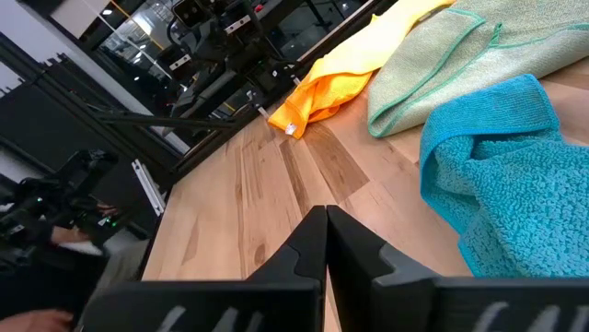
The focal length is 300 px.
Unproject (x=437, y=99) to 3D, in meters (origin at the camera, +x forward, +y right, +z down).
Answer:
(0.324, 0.151, -0.074)

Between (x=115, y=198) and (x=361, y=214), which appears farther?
(x=115, y=198)

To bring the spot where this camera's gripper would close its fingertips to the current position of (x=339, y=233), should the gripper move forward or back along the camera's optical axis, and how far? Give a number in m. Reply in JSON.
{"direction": "back", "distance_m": 0.027}

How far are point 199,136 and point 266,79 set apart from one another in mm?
257

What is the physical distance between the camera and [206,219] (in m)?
0.50

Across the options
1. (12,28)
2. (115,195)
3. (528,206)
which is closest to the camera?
(528,206)

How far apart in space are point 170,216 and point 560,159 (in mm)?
627

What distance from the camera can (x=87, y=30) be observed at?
3.27 m

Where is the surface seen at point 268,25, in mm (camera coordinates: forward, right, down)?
(975, -103, -465)

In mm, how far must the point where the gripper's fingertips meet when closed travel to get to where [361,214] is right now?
196

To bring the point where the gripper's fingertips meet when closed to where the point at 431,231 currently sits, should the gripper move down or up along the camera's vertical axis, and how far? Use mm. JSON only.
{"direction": "down", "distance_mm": 34}

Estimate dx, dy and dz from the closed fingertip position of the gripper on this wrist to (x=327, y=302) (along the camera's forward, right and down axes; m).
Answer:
(0.142, 0.013, 0.096)

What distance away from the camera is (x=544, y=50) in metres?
0.27

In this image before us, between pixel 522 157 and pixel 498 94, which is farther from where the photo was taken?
pixel 498 94

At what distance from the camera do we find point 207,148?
746mm

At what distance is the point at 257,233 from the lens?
38.3 centimetres

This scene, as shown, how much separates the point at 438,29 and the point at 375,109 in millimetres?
141

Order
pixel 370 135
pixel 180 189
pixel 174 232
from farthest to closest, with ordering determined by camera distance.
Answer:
pixel 180 189 → pixel 174 232 → pixel 370 135

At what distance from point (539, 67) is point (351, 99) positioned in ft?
0.78

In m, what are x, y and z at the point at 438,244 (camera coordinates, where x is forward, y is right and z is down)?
(0.226, 0.106, 0.060)

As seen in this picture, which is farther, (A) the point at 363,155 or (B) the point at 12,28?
(B) the point at 12,28

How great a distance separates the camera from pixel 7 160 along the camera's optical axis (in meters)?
2.18

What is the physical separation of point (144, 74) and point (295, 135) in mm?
3614

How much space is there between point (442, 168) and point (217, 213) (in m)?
0.37

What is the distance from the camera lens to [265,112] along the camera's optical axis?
68.1cm

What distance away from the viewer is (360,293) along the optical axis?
65 millimetres

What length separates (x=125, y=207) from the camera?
819 millimetres
